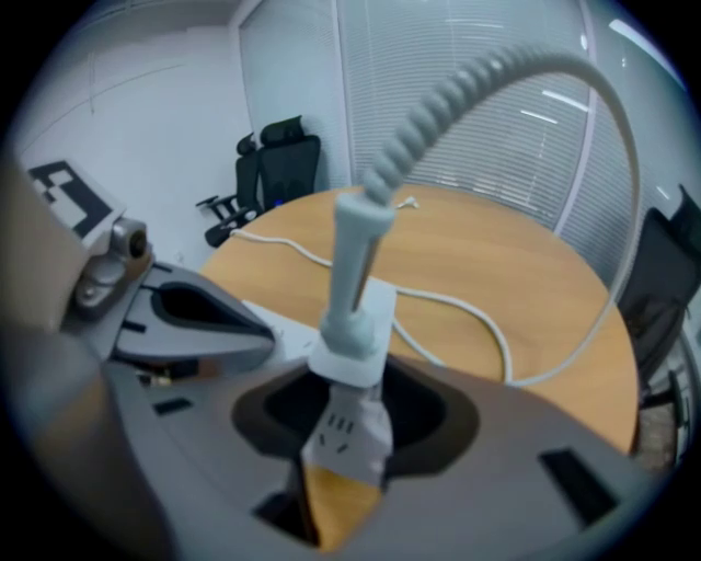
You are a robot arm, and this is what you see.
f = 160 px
When the surface at column 403, row 232 and the surface at column 246, row 329 are compared by camera distance, the farther is the surface at column 403, row 232.
Checking the surface at column 250, row 148 against the surface at column 332, row 426, the one with less depth is the surface at column 332, row 426.
From the lens, the surface at column 341, row 138 is about 774 millimetres away.
The camera sees the surface at column 273, row 242 at a depth of 320 millimetres.
Relative to the camera, the surface at column 341, row 150 sits at a depth of 824 millimetres.
The estimated distance from the surface at column 403, row 232 to the surface at column 341, row 138 is 850 millimetres.
The direct distance between the surface at column 273, row 242 and the surface at column 341, row 150 works out to 836 millimetres.
